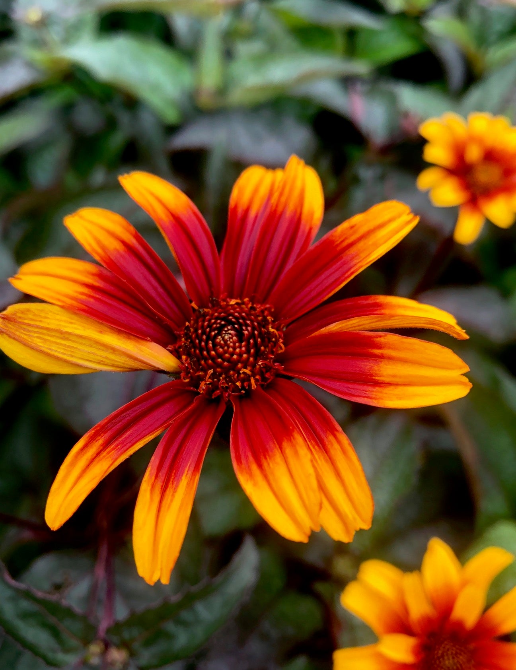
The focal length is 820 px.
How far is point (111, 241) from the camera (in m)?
0.132
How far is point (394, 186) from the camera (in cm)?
19.9
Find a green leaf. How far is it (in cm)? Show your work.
Location: (248, 136)
Edges: (175, 133), (314, 138)
Apparent size = sqrt((314 - 175)^2 + (138 - 133)^2) = 139 px
Real size ≈ 3.4 cm
Depth = focal length * real size / apparent size = 820 * 3.4 / 139 = 20.1 cm
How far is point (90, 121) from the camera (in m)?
0.220
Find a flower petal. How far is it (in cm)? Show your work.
Location: (172, 489)
Edges: (143, 577), (201, 397)
Apparent size = sqrt((201 - 143)^2 + (577 - 397)^2) = 189 px
Real size ≈ 2.7 cm
Depth = focal length * real size / apparent size = 820 * 2.7 / 189 = 11.7 cm
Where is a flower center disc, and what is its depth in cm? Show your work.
Location: (230, 348)
Edges: (182, 369), (277, 326)
Apparent size = sqrt((277 - 182)^2 + (369 - 326)^2) = 104 px
Real size ≈ 1.7 cm
Depth = focal length * real size / apparent size = 820 * 1.7 / 104 = 13.4 cm
